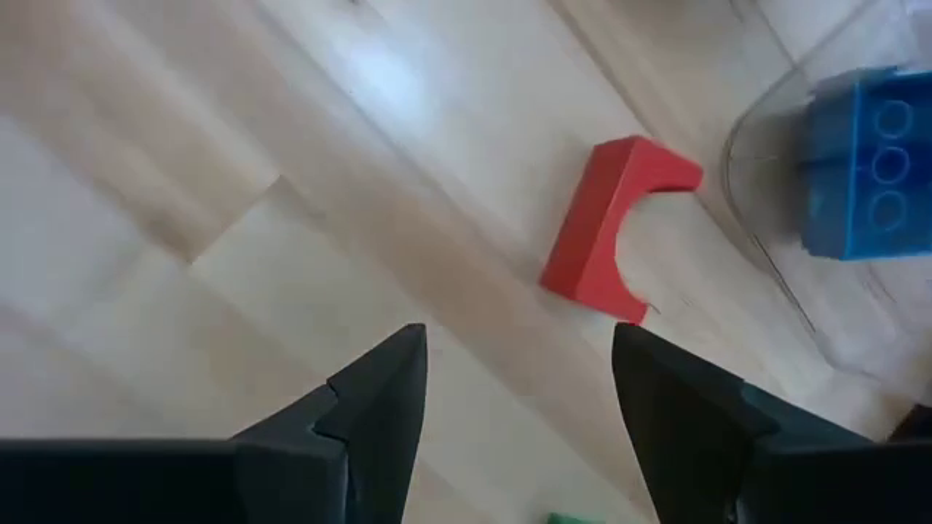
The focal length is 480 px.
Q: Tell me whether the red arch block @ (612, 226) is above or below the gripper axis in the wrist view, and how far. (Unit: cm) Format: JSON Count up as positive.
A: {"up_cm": 0.9}
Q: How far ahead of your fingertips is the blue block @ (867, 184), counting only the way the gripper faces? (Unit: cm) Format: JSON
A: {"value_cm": 8.7}
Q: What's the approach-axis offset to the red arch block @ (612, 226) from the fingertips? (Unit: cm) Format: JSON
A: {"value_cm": 6.5}
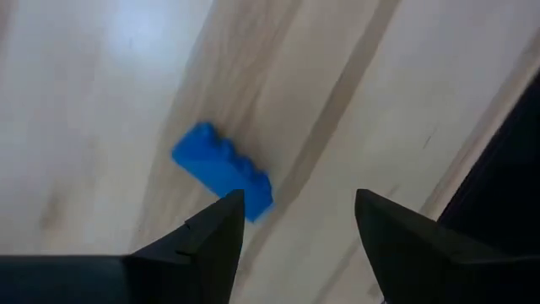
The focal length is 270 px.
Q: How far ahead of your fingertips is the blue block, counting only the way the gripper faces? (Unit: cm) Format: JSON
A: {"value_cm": 3.5}
